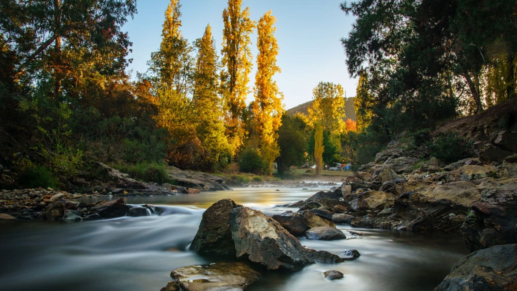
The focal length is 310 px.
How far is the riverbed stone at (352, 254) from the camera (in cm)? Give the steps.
Edge pixels: (342, 253), (360, 254)
Physical size ≈ 27.2 cm
Size in the image = sqrt((360 - 342)^2 + (254 - 253)^2) = 18 px
Depth = focal length * physical size / size in the image = 310 * 27.2 / 18 = 468.4 cm
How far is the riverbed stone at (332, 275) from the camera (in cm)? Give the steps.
Edge pixels: (324, 276), (342, 273)
Physical size ≈ 22.9 cm
Size in the image = sqrt((342 - 324)^2 + (276 - 273)^2) = 18 px
Depth = focal length * physical size / size in the image = 310 * 22.9 / 18 = 394.4 cm
